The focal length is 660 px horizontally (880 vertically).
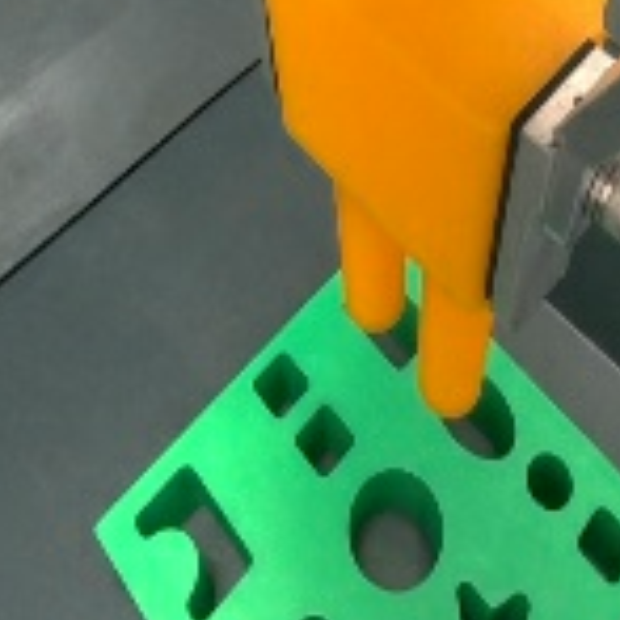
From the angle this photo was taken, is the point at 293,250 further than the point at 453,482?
Yes

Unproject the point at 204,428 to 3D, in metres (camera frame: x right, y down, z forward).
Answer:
(-0.061, 0.052, 0.398)

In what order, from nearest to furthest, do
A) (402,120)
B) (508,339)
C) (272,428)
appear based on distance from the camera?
(402,120), (272,428), (508,339)

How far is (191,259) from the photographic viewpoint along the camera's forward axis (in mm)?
513

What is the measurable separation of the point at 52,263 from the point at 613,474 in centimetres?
41.2

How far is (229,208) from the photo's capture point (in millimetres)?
531

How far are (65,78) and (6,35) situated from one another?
45 millimetres

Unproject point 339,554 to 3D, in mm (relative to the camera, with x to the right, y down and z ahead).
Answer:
(17, 100, 361)

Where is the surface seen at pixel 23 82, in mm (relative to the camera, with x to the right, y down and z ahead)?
(-216, -130, 516)

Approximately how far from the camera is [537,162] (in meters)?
0.107

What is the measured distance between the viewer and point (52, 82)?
52.5 centimetres

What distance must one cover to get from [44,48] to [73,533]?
0.915 feet

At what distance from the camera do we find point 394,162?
13.8cm

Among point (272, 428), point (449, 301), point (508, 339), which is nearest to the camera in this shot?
point (449, 301)

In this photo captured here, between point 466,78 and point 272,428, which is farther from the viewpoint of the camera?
point 272,428

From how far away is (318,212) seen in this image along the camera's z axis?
523mm

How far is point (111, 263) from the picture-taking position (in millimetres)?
516

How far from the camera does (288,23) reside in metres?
0.146

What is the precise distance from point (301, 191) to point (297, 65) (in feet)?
1.255

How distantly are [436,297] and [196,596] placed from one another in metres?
0.251

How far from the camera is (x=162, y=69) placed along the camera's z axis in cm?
56.1

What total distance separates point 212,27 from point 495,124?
1.676ft
